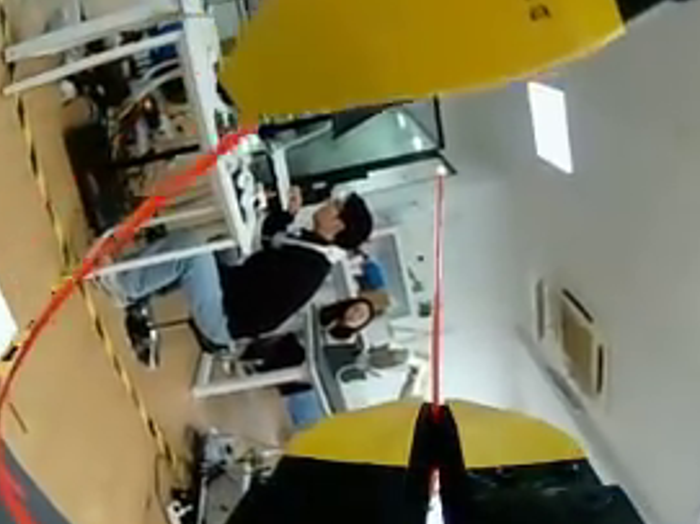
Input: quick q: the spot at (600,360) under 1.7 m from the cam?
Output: No.
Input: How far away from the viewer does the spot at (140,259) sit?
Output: 1.88 m.
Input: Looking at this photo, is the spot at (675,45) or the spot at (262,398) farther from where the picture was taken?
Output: The spot at (262,398).
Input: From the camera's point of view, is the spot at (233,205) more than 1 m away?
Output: Yes.
